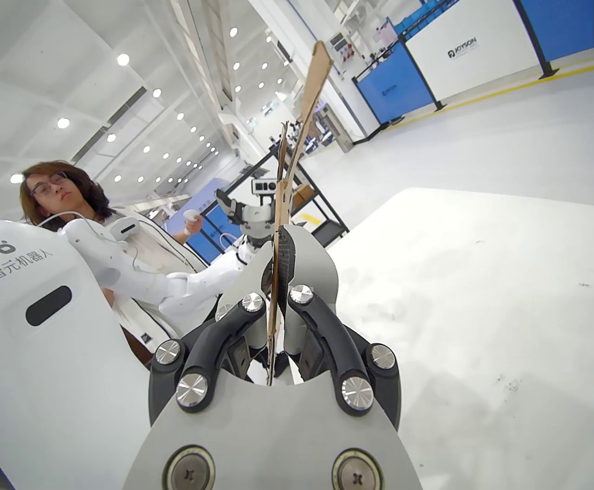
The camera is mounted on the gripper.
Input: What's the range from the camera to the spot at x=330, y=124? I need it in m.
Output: Its depth is about 4.285m.
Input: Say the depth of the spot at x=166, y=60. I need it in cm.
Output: It's roughly 355.8cm from the lens.
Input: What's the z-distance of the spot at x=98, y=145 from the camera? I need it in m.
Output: 3.879m or so.
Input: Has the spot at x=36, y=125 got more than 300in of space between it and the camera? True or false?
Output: false
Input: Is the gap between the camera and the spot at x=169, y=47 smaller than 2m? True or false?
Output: false
